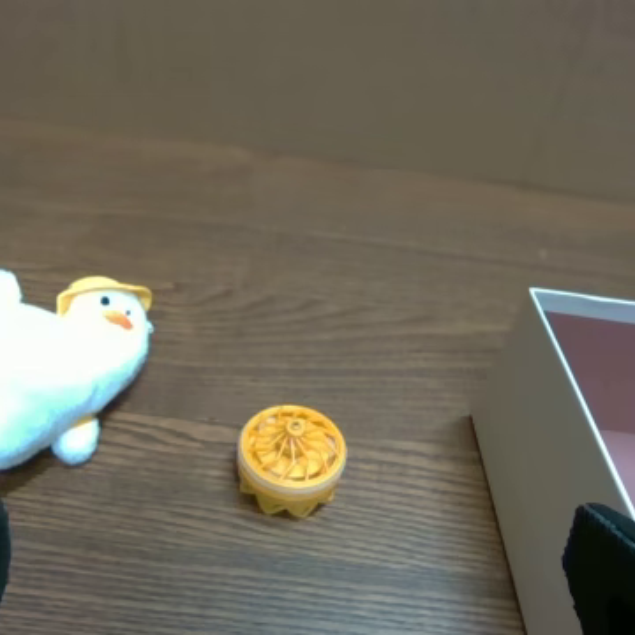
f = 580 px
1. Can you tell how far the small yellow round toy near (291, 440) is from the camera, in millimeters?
Around 276 mm.
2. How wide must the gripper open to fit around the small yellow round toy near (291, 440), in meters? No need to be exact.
Just about 0.05 m.
